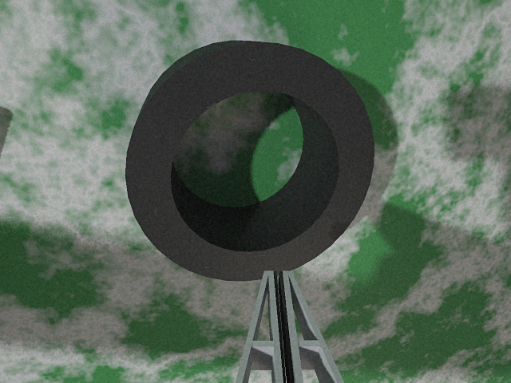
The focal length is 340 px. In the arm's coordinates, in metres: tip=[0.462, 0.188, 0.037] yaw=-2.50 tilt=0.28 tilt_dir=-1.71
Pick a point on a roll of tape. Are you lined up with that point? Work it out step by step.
Roll of tape: pixel (275, 219)
Going straight down, the gripper lands at: (230, 171)
Offset right in the picture ≈ 0.021 m
Offset up in the picture ≈ -0.020 m
Picture right, in the arm's axes = (cos(yaw), sin(yaw)) = (cos(-2.50), sin(-2.50)) = (-0.801, -0.598)
Picture up, in the arm's axes = (-sin(yaw), cos(yaw)) = (0.598, -0.801)
Move = offset right · picture right + offset up · picture up = 0.021 · (-0.801, -0.598) + (-0.020) · (0.598, -0.801) = (-0.029, 0.003) m
Goal = tip + move = (0.462, 0.188) + (-0.029, 0.003) = (0.433, 0.191) m
Length of the move = √((-0.029)² + 0.003²) = 0.029 m
Lined up (within 0.02 m)? 0.029 ≥ 0.02, so no
